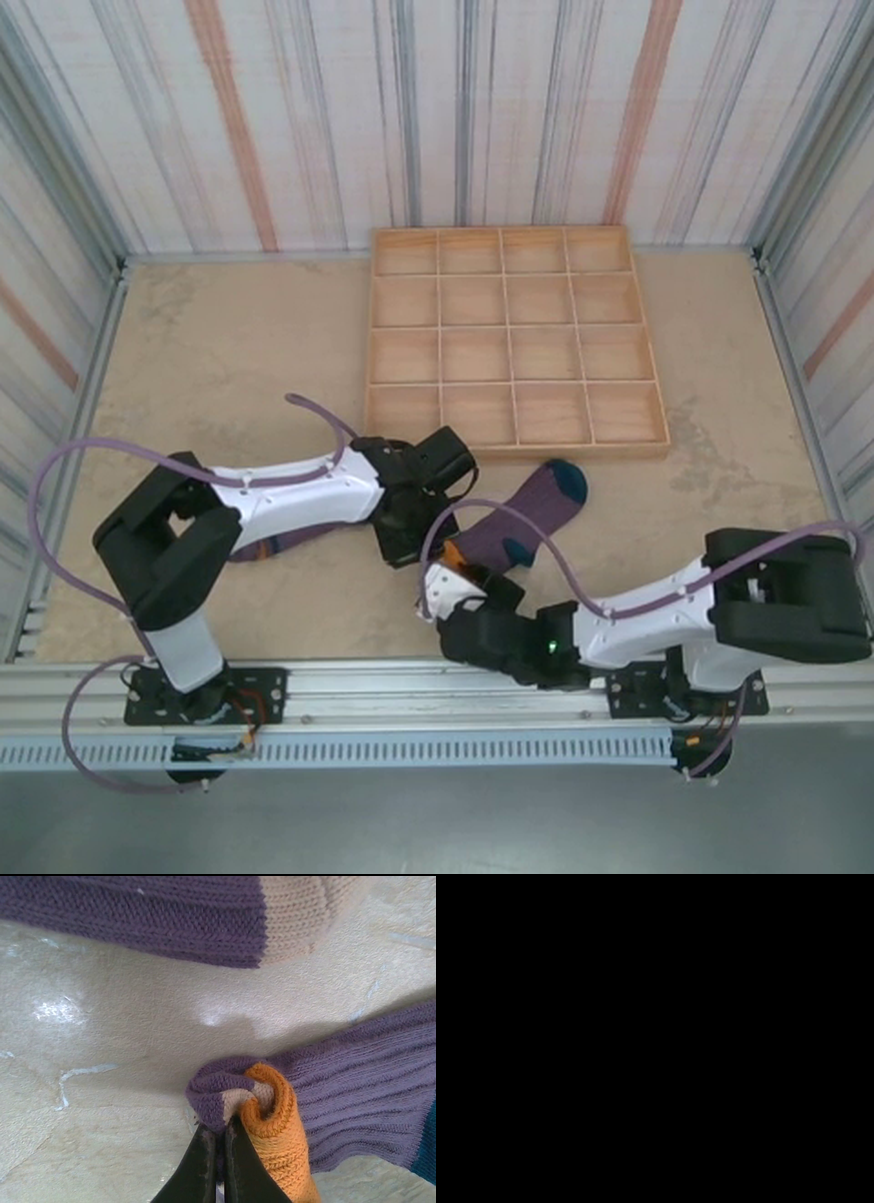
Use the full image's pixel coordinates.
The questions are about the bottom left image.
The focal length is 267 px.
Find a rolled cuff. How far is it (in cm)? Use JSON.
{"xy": [262, 1104], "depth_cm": 9.0}
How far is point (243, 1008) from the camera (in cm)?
9.2
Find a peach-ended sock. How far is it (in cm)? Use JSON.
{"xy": [171, 913], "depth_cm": 5.6}
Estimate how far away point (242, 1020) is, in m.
0.09
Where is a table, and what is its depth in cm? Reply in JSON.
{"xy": [103, 1047], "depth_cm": 8.7}
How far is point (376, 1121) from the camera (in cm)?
12.6
